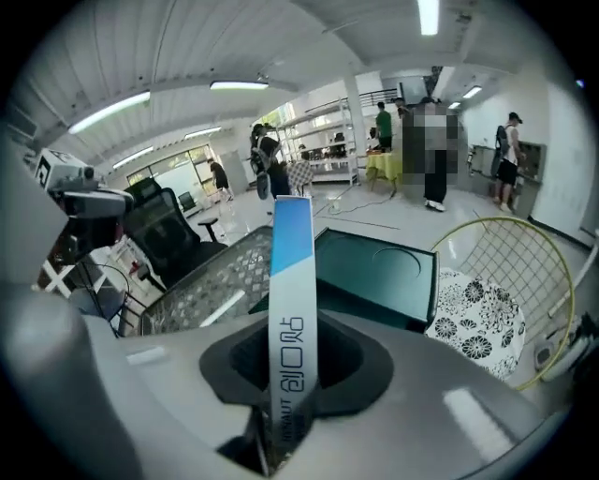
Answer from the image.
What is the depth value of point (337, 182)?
approximately 11.2 ft
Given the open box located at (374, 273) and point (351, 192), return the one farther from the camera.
point (351, 192)
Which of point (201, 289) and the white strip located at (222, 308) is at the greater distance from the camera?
point (201, 289)
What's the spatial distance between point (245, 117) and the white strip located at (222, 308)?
approximately 16.9 ft
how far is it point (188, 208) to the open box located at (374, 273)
approximately 18.4 ft
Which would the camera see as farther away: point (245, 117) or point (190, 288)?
point (245, 117)
